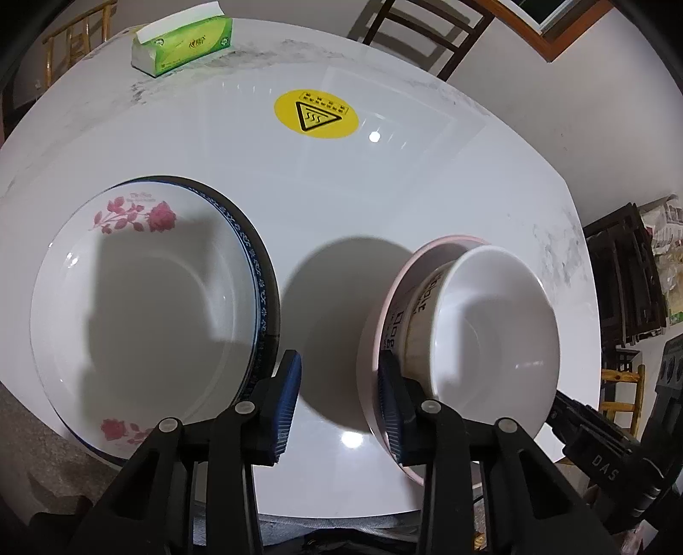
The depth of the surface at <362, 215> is twenty-two centimetres.
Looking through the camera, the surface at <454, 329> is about sixteen centimetres away.
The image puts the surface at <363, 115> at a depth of twenty-seven centimetres.
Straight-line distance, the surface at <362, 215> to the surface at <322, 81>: twenty-two centimetres.
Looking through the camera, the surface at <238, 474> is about five centimetres away.
